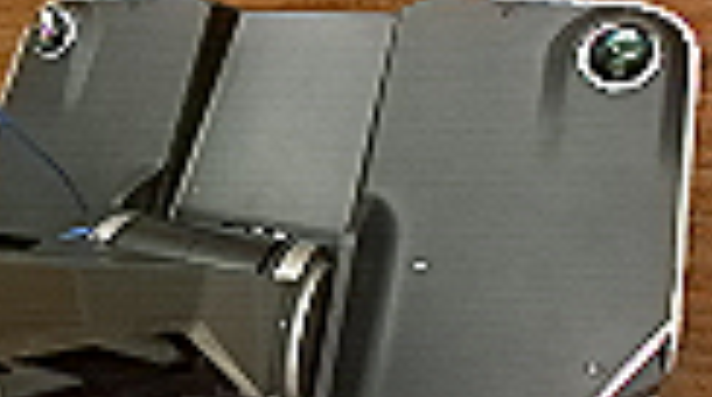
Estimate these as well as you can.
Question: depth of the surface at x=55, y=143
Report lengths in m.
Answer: Maybe 0.517 meters.

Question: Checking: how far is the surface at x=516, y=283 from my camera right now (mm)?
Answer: Looks like 402 millimeters.

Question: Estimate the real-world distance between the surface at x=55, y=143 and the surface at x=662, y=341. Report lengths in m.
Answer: They're about 0.557 meters apart.

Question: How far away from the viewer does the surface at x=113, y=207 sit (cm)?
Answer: Maybe 47.5 centimeters.

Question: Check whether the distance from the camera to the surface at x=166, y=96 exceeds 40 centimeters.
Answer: Yes

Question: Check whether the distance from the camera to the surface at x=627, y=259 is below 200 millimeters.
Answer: No

